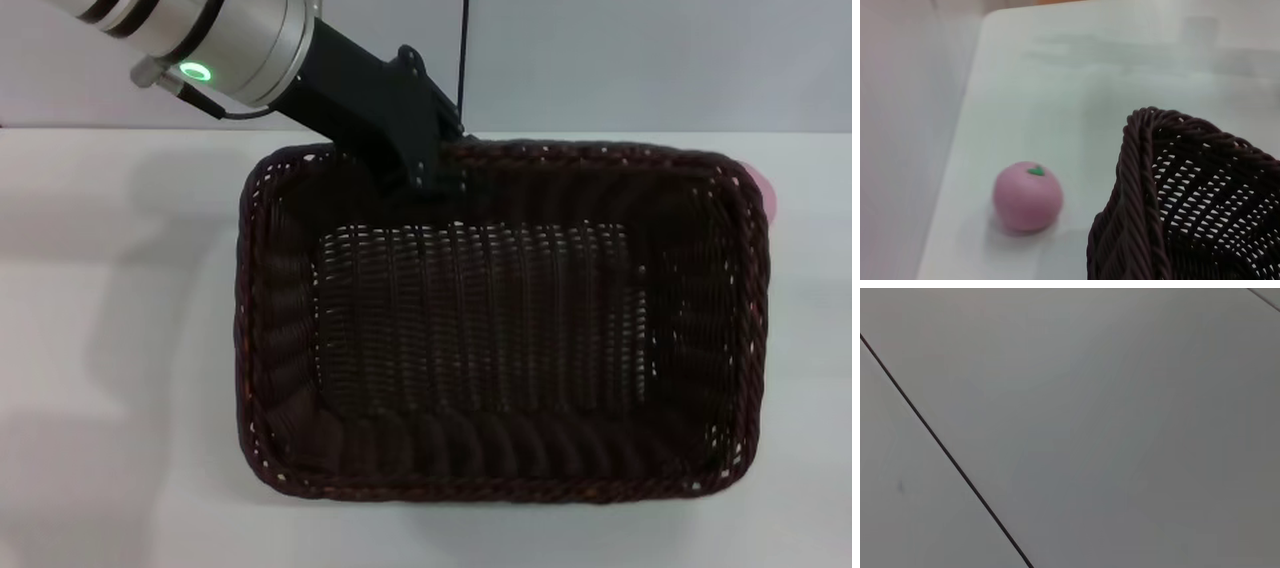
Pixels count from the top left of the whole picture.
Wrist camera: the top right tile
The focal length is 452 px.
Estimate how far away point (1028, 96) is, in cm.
56.4
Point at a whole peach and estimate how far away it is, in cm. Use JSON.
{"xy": [1028, 197], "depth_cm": 39.1}
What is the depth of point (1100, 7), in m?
0.690
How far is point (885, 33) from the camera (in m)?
0.392
